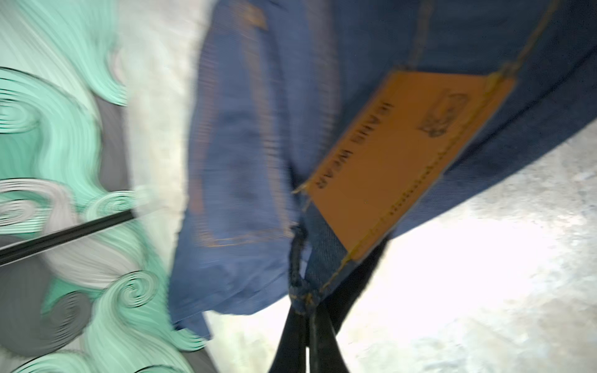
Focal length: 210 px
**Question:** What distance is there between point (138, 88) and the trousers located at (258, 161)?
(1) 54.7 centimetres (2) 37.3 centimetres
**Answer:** (2) 37.3 centimetres

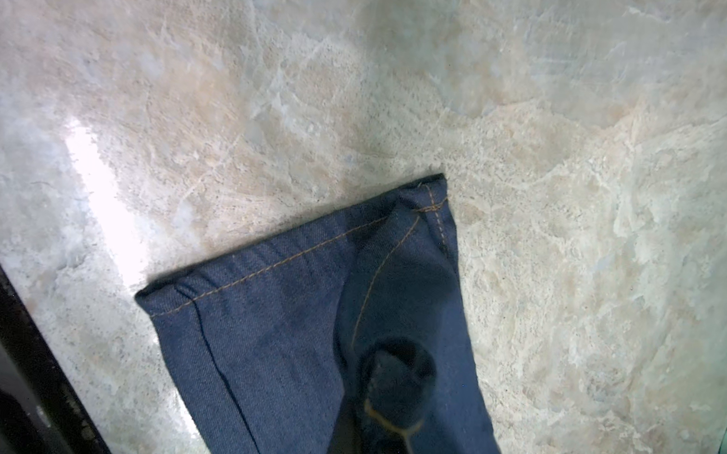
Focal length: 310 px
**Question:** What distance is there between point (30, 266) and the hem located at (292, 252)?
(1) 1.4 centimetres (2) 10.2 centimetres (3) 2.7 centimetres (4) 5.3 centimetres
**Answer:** (2) 10.2 centimetres

